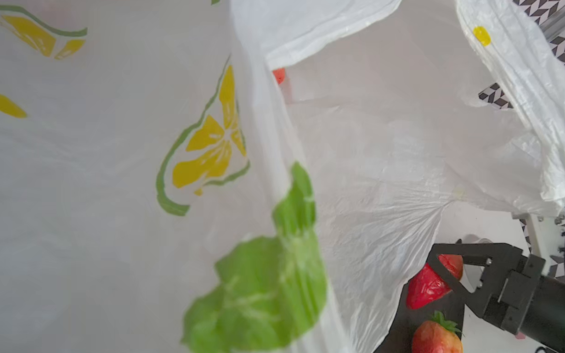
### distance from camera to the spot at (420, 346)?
31.1 centimetres.

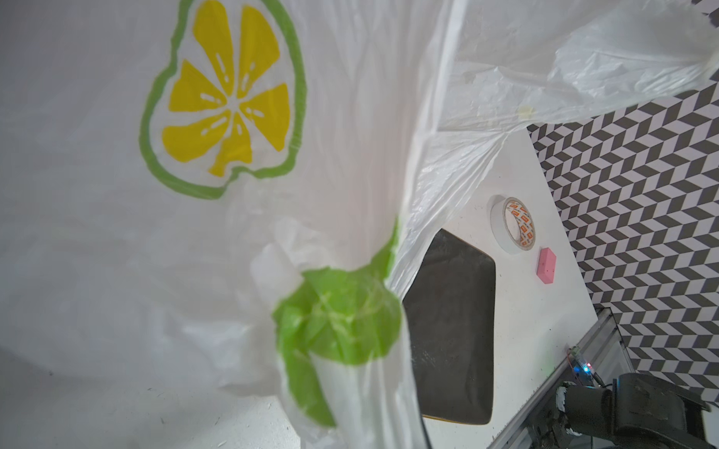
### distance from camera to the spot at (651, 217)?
43.3 centimetres.

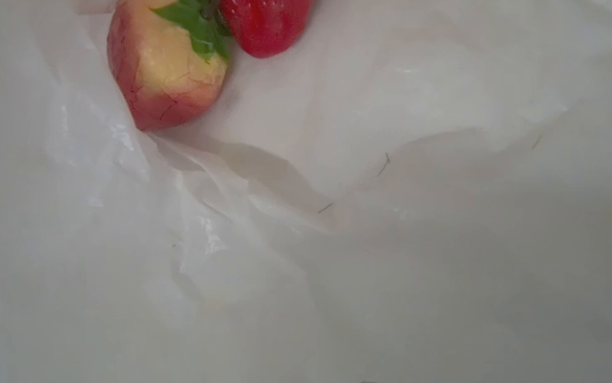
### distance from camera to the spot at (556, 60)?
15.5 centimetres.

